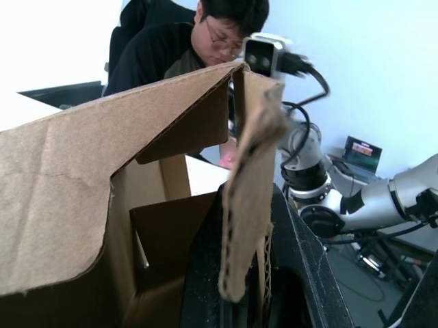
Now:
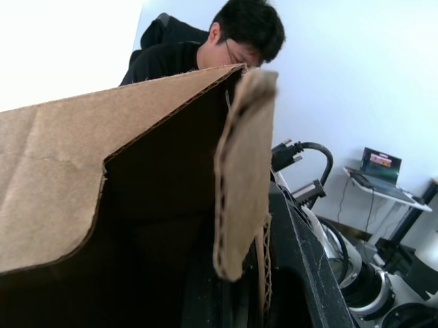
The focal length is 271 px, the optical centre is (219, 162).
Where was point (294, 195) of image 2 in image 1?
hidden
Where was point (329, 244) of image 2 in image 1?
hidden
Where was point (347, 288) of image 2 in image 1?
hidden
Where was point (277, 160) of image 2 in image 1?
hidden
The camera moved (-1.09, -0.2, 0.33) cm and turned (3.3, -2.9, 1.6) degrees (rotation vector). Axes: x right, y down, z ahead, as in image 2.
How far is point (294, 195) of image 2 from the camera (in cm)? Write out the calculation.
In image 1: hidden, so can't triangulate
Depth by eye: about 22.5 cm
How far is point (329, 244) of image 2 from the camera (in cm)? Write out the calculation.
In image 1: hidden, so can't triangulate
Depth by eye: about 29.1 cm
